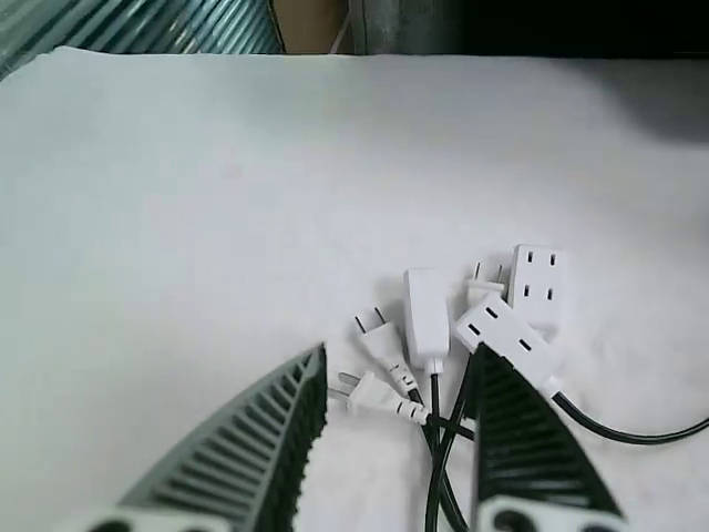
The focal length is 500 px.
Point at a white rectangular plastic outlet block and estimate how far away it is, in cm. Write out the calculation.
Position in the image: (491, 321)
Edge pixels: (469, 309), (555, 391)
Apparent size = sqrt((555 - 469)**2 + (391 - 309)**2) = 119 px
Physical size ~ 5.3 cm
Distance = focal length * physical size / apparent size = 500 * 5.3 / 119 = 22.3 cm
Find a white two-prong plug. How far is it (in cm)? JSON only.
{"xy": [370, 394], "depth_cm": 24.0}
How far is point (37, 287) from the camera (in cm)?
31.1
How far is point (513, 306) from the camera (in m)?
0.254
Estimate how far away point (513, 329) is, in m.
0.235
